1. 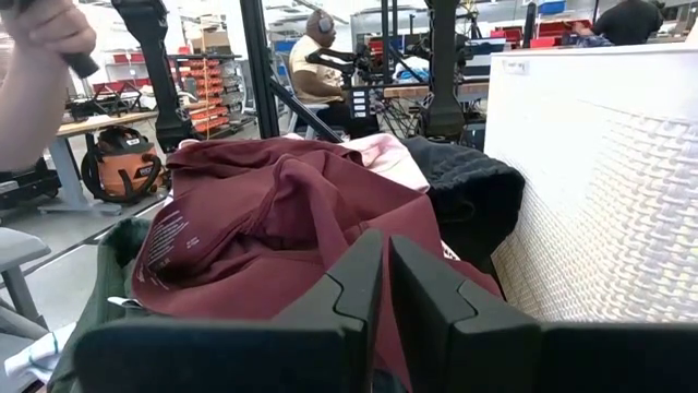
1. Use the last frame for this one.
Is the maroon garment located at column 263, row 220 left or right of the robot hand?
Left.
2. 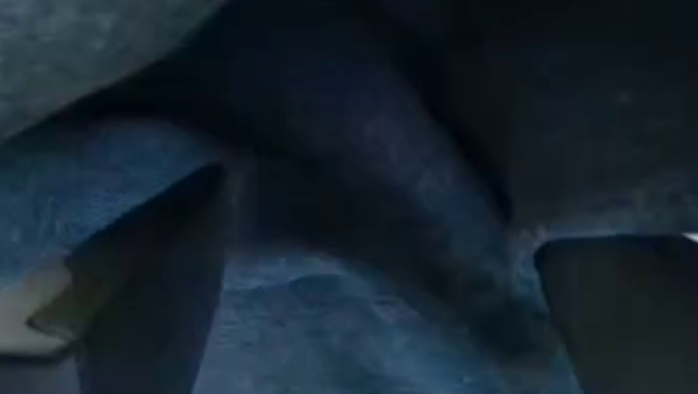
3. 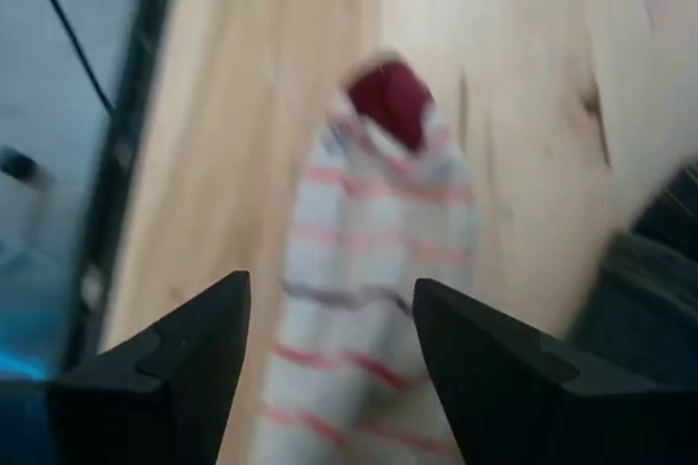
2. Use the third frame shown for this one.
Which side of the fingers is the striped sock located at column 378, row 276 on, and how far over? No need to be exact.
Right: 2 centimeters.
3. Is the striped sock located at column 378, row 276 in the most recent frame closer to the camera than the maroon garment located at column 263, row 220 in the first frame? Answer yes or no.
Yes.
